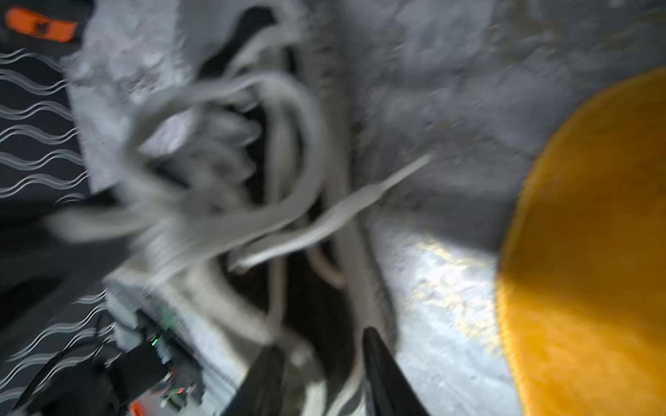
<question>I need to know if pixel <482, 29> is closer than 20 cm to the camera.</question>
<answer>yes</answer>
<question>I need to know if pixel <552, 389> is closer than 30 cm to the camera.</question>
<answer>yes</answer>
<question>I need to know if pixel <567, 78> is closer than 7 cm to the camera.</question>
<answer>no</answer>
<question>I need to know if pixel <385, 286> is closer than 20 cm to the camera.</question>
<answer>yes</answer>
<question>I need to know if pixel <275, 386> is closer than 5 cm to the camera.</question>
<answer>no</answer>
